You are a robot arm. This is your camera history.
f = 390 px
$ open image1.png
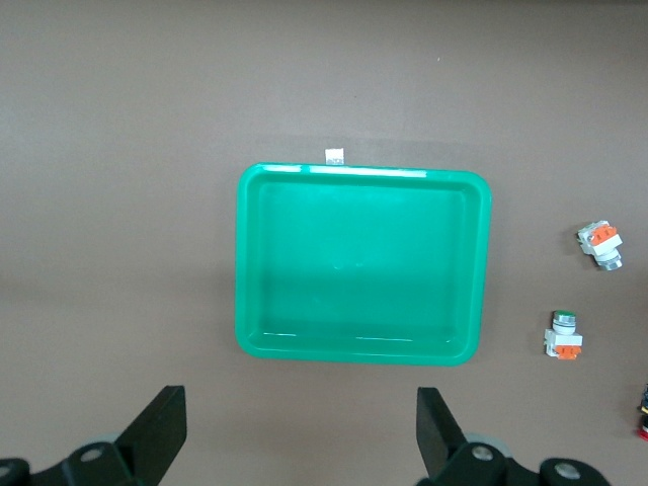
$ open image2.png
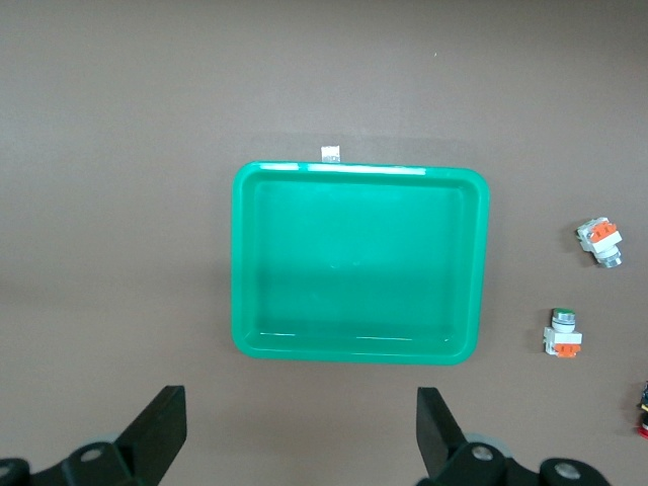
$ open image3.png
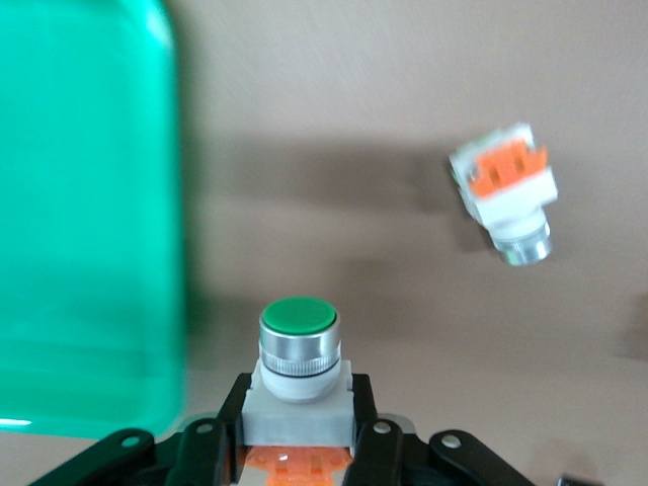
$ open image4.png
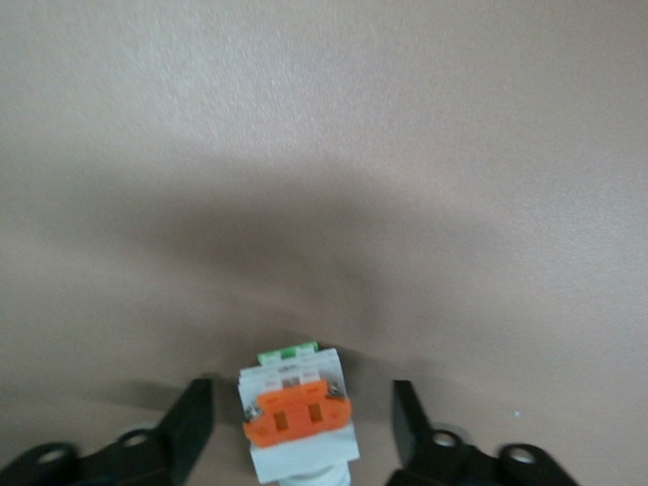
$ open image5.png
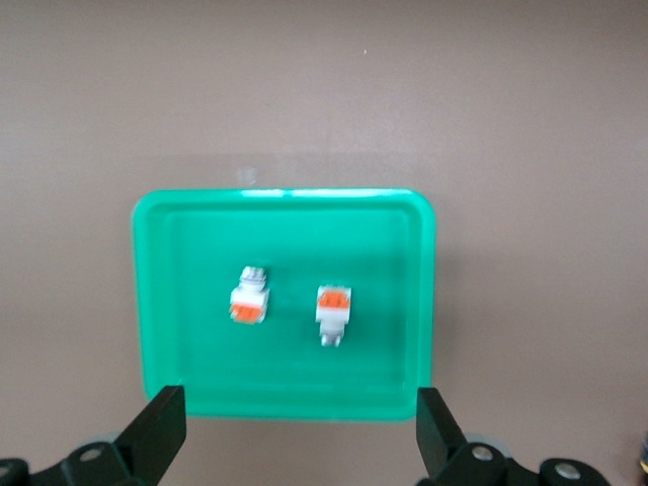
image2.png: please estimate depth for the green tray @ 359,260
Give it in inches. Roughly 21.4 inches.
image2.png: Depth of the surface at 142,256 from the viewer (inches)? Roughly 21.5 inches.
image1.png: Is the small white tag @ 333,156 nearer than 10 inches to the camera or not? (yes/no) No.
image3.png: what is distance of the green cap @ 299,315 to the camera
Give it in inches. Roughly 5.0 inches.
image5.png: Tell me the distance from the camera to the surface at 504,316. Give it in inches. Roughly 17.7 inches.
